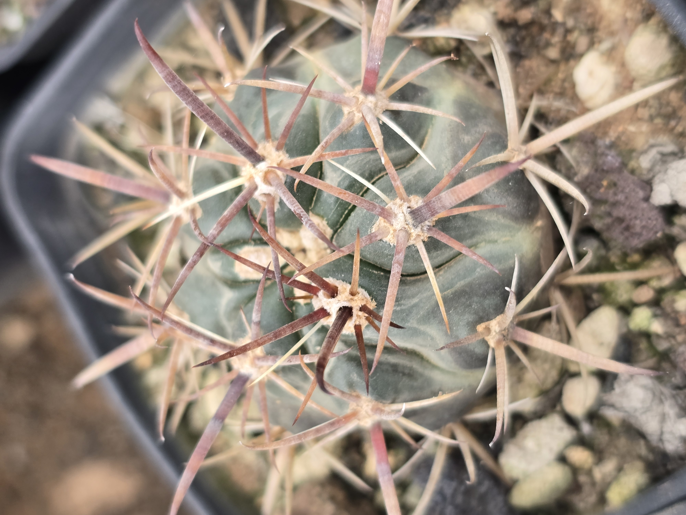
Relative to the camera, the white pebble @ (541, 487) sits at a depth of 11.8 centimeters.
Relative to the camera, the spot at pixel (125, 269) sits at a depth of 14.9 centimeters.
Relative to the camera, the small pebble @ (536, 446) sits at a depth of 11.9 centimeters.
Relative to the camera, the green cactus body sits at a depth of 9.5 centimeters.
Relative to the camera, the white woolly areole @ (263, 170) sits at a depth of 8.9 centimeters.
